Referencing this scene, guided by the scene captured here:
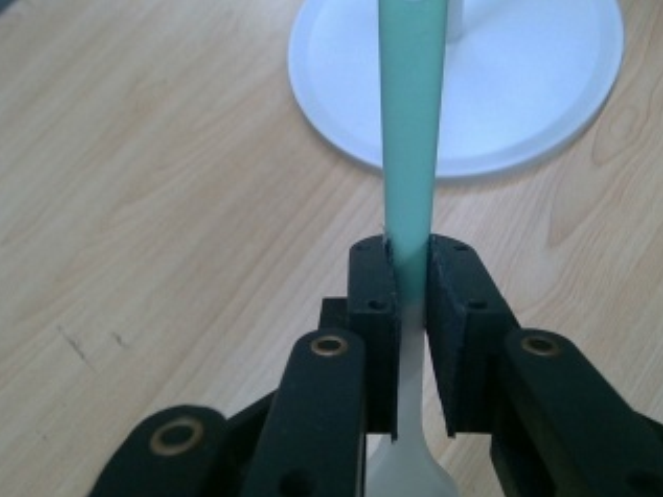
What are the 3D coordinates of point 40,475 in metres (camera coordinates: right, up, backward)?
(-0.156, -0.122, -0.254)

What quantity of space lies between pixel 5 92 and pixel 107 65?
8.6cm

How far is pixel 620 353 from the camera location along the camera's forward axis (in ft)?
0.685

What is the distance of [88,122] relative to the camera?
33.7cm

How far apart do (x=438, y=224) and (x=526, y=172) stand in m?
0.059

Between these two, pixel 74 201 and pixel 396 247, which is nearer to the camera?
pixel 396 247

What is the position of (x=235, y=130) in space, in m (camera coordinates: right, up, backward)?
(-0.063, 0.078, -0.306)

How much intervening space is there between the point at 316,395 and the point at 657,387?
0.213m

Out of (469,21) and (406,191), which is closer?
(406,191)

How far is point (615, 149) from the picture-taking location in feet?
0.801

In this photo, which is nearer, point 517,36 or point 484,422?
point 484,422

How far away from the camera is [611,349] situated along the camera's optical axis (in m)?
0.210

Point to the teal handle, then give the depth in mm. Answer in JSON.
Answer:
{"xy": [410, 134], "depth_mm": 82}

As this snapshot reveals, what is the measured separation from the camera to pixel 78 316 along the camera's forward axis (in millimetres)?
283

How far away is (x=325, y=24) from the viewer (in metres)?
0.308

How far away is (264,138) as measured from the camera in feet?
0.981

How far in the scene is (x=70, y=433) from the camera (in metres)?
0.258

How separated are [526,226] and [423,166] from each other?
179mm
